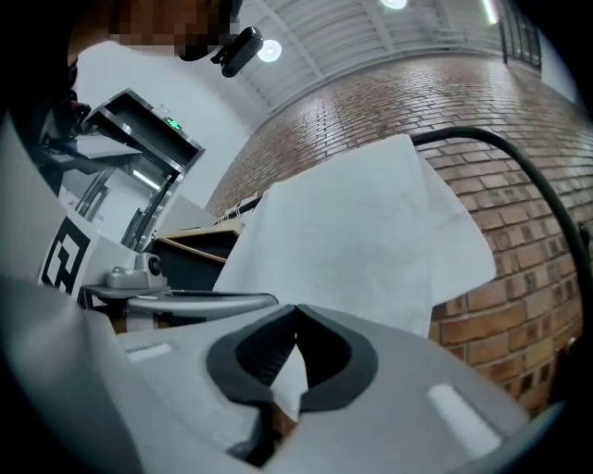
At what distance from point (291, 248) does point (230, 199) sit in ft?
4.09

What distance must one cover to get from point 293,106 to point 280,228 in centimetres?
296.6

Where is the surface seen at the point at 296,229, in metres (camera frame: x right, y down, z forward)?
(-0.002, -0.012, 0.245)

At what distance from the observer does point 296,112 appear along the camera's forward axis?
5.261ft

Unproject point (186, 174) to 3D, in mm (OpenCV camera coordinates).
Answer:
(-1672, -931, 1694)

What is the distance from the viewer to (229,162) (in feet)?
7.46

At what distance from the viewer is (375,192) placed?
0.612 ft

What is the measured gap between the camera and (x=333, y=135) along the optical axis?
29.27 inches

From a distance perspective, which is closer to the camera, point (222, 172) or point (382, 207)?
point (382, 207)

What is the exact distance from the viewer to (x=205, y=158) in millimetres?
1936

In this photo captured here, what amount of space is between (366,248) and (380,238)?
21 mm

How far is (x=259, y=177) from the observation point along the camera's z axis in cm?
105.1

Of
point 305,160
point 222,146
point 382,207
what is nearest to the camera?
point 382,207

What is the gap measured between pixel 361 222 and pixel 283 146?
1225mm

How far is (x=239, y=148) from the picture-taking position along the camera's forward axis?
2.49 metres

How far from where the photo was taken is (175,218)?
909mm

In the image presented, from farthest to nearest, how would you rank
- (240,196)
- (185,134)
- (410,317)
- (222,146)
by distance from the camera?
(222,146) > (185,134) > (240,196) > (410,317)

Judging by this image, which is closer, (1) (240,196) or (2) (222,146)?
(1) (240,196)

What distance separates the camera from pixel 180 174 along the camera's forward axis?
162.0cm

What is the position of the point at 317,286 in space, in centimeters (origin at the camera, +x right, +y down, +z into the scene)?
(2.6, 6.7, 17.9)

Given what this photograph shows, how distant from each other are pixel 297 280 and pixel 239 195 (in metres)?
1.13

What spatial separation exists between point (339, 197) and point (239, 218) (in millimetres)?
372

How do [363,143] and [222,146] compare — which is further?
[222,146]
